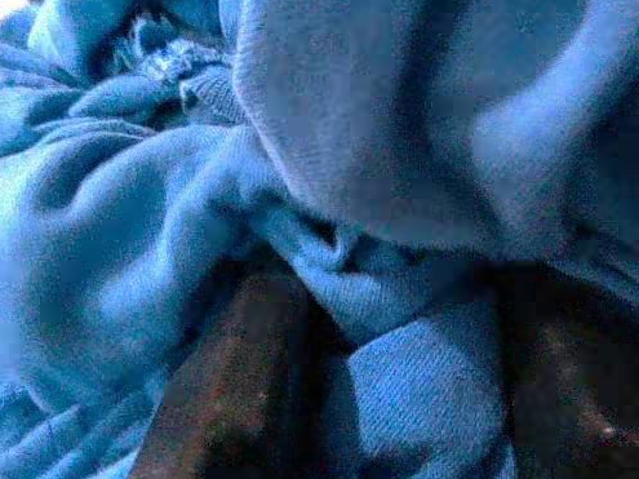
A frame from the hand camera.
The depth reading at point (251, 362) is 7 cm.
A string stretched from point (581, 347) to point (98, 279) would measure 7 cm.
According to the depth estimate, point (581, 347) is 6 cm from the camera.
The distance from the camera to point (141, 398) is 9 cm.
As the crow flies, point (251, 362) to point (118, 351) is 3 cm.
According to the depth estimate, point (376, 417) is 8 cm from the camera.
